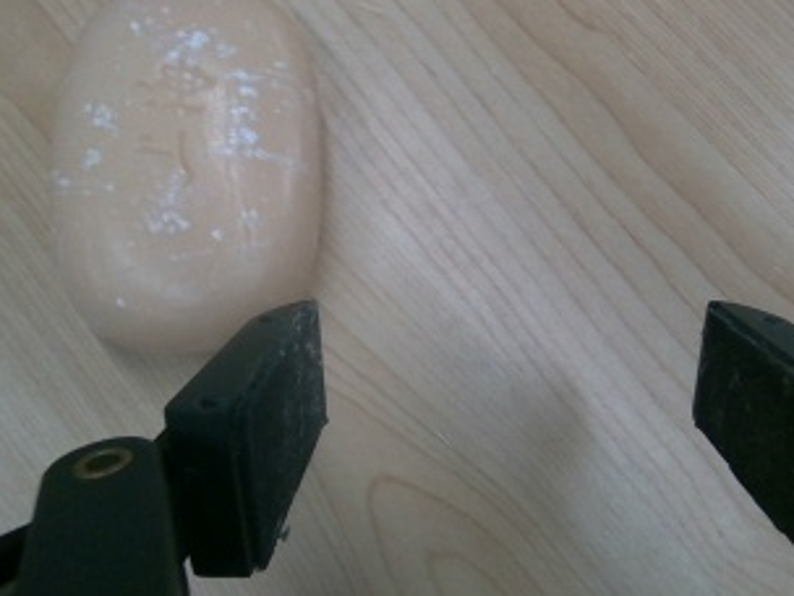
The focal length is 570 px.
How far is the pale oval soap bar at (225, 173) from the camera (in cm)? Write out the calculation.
Actual span ≈ 5.5 cm
Edge pixels: (53, 173), (319, 173)
Span in pixels = 319 - 53 = 266 px
Depth = focal length · actual span / span in pixels = 570 · 5.5 / 266 = 11.8 cm
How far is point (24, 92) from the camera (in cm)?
14.7
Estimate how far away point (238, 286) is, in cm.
11.8
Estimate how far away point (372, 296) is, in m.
0.14
